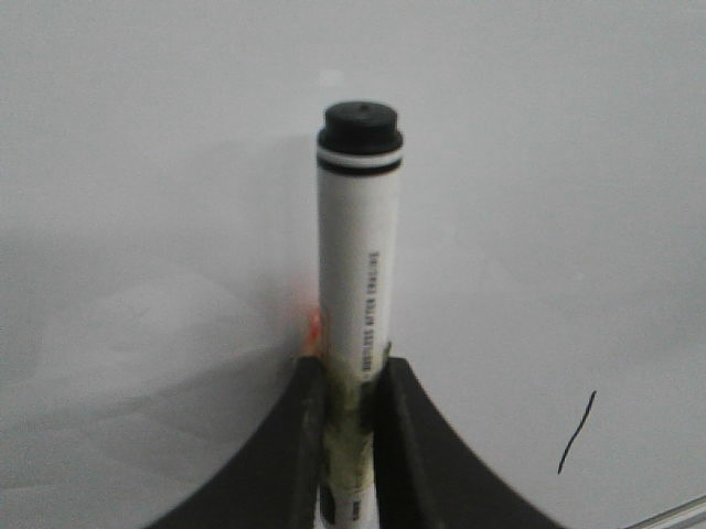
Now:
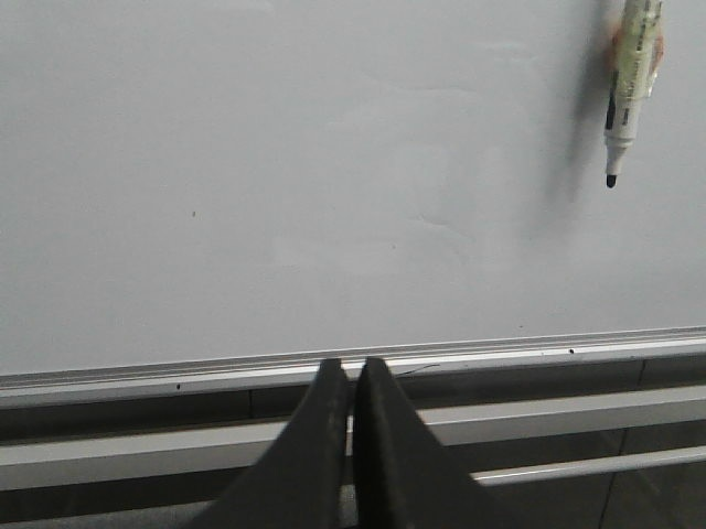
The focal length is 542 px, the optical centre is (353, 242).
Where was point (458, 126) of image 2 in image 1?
out of view
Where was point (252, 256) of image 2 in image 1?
out of view
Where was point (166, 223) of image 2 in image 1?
out of view
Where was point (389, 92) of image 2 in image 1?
out of view
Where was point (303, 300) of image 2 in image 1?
out of view
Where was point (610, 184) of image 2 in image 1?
out of view
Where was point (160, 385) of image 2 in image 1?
out of view
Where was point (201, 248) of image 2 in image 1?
out of view
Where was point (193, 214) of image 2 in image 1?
out of view
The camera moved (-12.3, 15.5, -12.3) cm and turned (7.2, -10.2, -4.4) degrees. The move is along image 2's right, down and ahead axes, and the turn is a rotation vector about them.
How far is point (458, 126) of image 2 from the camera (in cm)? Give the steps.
Same point in image 1: out of view, so can't triangulate
Depth ≈ 27.2 cm
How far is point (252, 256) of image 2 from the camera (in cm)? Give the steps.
Same point in image 1: out of view, so can't triangulate
Depth ≈ 28.2 cm
